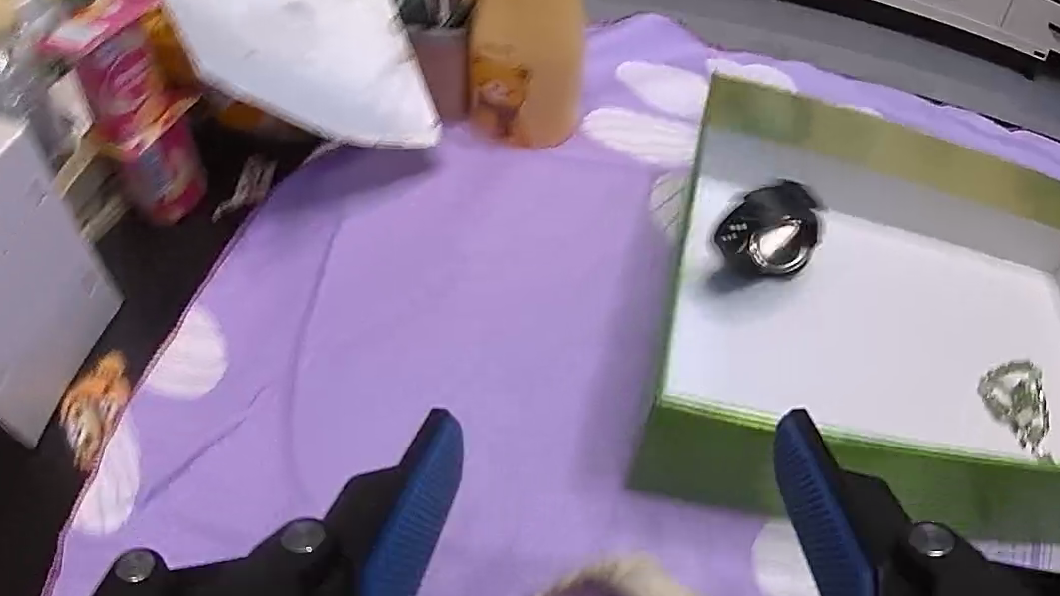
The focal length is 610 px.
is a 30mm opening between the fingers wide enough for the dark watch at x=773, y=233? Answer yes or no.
No.
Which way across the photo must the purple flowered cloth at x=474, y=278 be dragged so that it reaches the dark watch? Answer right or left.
right
